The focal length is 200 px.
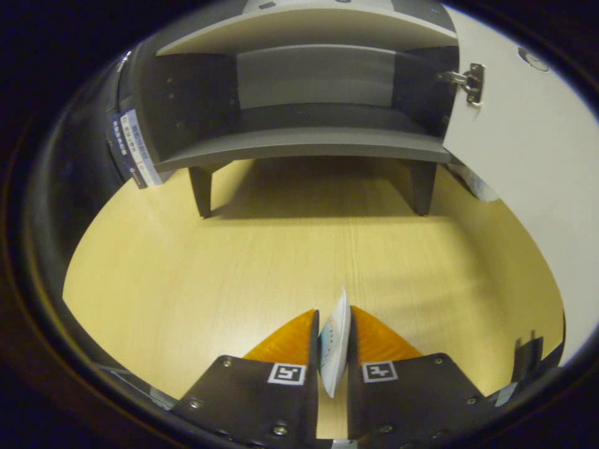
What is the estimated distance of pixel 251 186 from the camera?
1.106 ft

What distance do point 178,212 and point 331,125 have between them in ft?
0.977

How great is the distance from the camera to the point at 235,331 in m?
0.177

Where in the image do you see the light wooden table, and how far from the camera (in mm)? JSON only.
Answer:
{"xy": [192, 262], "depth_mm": 243}

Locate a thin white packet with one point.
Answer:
(334, 347)

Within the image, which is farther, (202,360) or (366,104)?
(366,104)

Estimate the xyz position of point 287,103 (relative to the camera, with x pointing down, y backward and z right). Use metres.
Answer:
(-0.314, -0.386, -0.039)

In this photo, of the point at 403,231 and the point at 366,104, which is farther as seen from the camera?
the point at 366,104

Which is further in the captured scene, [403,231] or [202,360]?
[403,231]

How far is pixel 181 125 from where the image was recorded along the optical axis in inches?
8.52

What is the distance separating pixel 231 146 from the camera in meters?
0.197

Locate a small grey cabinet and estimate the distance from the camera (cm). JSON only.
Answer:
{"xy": [309, 146], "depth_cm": 17.9}

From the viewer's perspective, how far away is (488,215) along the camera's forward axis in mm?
240

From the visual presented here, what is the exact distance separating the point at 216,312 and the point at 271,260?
0.096 meters

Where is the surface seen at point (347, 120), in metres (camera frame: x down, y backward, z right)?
(-0.165, -0.242, 0.060)

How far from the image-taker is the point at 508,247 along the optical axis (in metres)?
0.189

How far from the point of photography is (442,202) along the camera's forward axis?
27.2 cm

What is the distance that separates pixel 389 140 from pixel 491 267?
0.232m

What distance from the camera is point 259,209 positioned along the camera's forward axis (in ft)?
0.970
